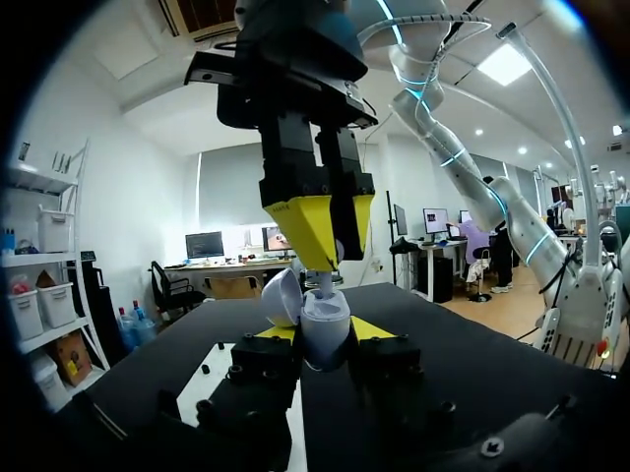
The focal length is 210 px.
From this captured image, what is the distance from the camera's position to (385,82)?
1.57m

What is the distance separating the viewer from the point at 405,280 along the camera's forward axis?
9.025 ft

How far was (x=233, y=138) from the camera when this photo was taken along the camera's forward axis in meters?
2.50

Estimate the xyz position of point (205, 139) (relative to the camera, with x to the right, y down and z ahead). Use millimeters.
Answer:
(-1673, -1414, 2305)

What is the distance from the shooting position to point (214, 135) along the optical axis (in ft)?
7.48

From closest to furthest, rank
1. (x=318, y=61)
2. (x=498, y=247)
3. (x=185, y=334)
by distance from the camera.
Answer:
(x=318, y=61) < (x=185, y=334) < (x=498, y=247)

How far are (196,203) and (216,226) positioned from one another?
20.55 inches

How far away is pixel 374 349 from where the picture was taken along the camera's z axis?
0.245 feet

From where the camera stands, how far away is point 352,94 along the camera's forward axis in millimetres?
101

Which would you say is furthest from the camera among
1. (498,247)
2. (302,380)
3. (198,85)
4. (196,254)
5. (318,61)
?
(196,254)

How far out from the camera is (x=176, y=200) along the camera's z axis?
2.48 meters

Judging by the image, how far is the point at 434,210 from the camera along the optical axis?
256.8 cm

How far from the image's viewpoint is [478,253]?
1844 millimetres

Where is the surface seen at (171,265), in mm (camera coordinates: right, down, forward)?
(-2074, 353, 2243)

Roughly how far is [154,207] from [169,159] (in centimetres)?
82.8

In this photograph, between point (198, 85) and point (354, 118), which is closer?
point (354, 118)

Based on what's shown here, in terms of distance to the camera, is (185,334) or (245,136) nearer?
(185,334)

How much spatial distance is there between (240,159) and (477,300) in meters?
3.69

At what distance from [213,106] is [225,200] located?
1392 mm

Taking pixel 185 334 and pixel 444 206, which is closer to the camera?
pixel 185 334

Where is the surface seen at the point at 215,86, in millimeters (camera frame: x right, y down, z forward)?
(-1040, -1464, 1354)

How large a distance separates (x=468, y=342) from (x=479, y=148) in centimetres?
430.9

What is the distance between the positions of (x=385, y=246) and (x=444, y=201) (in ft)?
4.24
